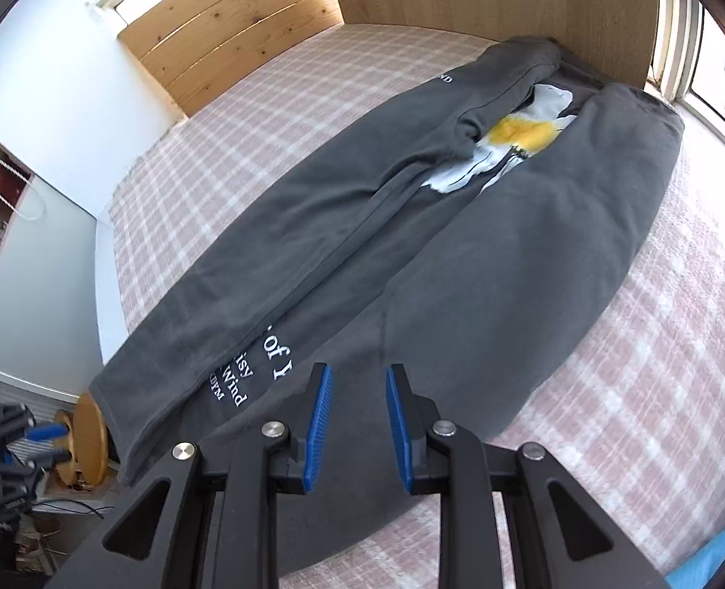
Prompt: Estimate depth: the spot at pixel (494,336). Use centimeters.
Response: 14.6 centimeters.

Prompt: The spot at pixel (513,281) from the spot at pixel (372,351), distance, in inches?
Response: 3.4 inches.

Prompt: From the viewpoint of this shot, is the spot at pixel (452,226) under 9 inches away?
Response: Yes.

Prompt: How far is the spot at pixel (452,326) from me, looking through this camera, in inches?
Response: 6.0 inches.

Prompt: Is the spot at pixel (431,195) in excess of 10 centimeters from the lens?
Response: Yes.

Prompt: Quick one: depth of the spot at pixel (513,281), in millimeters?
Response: 150 millimeters.

